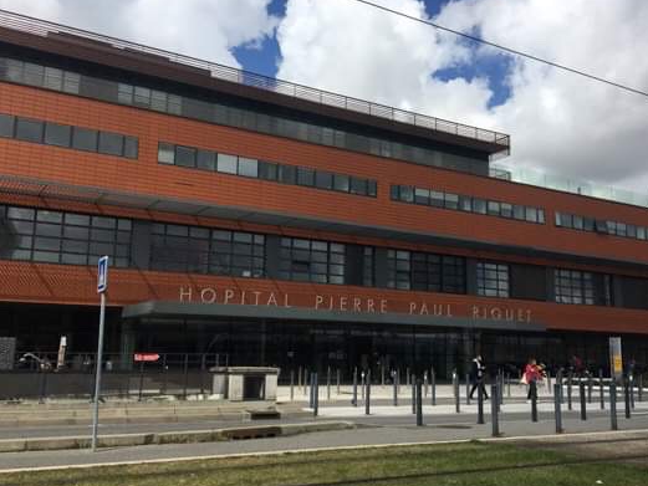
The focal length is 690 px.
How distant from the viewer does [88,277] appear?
33.5 meters

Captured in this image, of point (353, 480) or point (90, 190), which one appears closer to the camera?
point (353, 480)

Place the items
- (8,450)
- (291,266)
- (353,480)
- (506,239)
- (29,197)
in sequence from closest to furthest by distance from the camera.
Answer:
(353,480) < (8,450) < (29,197) < (291,266) < (506,239)

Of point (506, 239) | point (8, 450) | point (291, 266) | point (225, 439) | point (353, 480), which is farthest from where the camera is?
point (506, 239)

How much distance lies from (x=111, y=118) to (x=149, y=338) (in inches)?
444

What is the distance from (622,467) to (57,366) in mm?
18093

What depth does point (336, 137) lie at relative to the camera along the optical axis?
45.2 m

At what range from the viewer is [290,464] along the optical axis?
988 cm

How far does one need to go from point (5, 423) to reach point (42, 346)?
19.2 m

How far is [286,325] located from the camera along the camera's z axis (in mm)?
37001

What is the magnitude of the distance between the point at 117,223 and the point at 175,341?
6653 millimetres

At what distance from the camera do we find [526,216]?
4980 cm

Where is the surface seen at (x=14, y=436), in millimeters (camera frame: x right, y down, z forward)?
(-6068, 3803, 13677)

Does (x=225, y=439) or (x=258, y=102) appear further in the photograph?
(x=258, y=102)

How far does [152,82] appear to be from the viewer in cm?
3937

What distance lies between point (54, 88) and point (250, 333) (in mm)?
16343

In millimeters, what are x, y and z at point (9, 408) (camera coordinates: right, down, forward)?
(-7923, 4167, 17580)

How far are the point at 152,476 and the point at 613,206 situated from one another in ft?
175

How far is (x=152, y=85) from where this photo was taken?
39.4m

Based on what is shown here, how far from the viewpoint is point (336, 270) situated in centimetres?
4093

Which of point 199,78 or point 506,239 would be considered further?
point 506,239

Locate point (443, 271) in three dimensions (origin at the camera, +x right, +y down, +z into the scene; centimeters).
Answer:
(784, 188, 4532)

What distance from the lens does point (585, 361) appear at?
5242 cm
